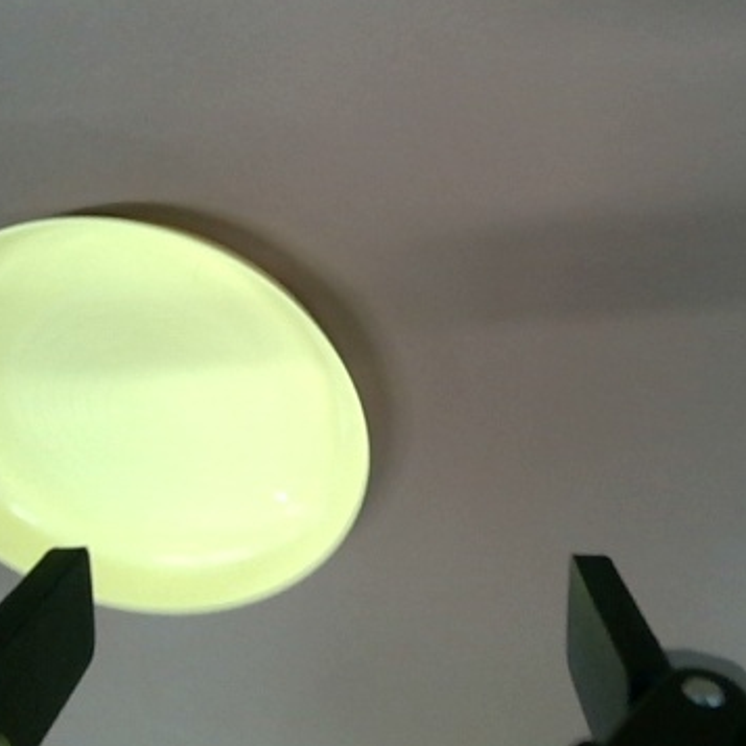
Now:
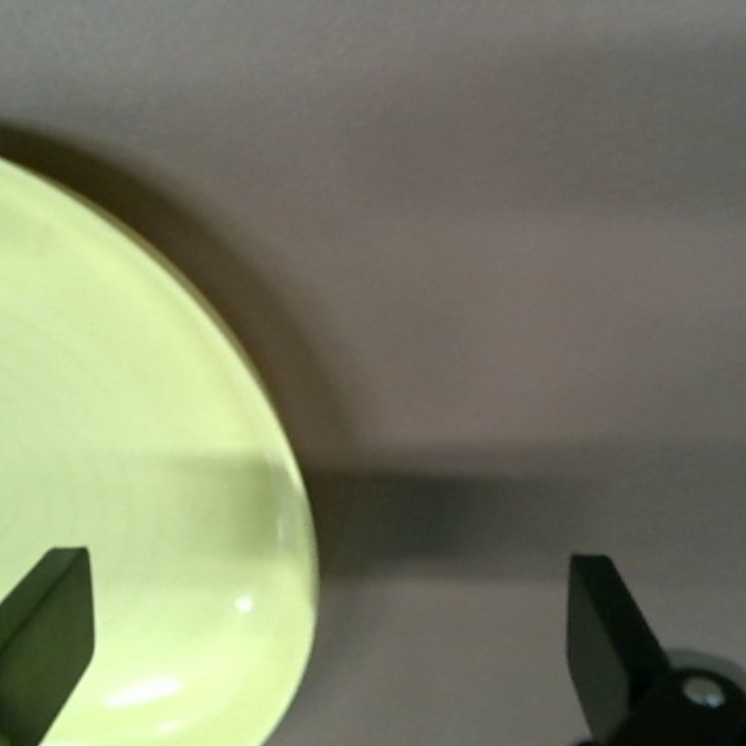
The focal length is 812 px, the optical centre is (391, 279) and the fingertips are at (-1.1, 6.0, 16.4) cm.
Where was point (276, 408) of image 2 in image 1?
[336, 354]
